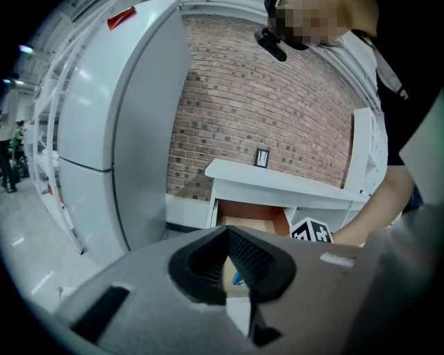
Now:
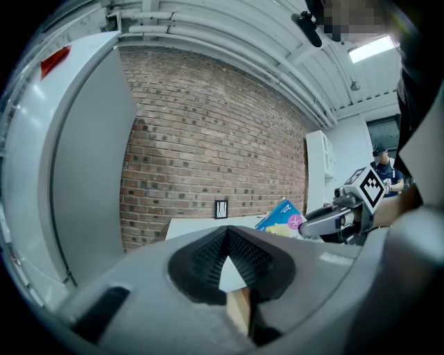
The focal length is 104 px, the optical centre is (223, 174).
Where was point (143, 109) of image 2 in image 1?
[195, 63]
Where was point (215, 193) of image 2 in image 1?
[258, 141]
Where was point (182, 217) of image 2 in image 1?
[224, 158]
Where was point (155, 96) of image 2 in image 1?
[205, 53]
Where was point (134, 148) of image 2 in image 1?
[188, 95]
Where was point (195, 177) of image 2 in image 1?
[241, 124]
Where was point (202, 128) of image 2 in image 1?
[251, 81]
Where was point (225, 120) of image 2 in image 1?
[273, 76]
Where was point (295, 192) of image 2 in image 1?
[336, 167]
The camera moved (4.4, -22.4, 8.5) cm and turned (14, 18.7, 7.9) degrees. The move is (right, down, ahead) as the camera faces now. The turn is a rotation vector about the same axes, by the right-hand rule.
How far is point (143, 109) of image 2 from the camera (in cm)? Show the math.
Match in image 1: (195, 63)
Lens distortion: too large to triangulate
Estimated depth: about 61.8 cm
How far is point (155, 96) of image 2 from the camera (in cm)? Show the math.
Match in image 1: (205, 53)
Lens distortion: too large to triangulate
Estimated depth: about 65.1 cm
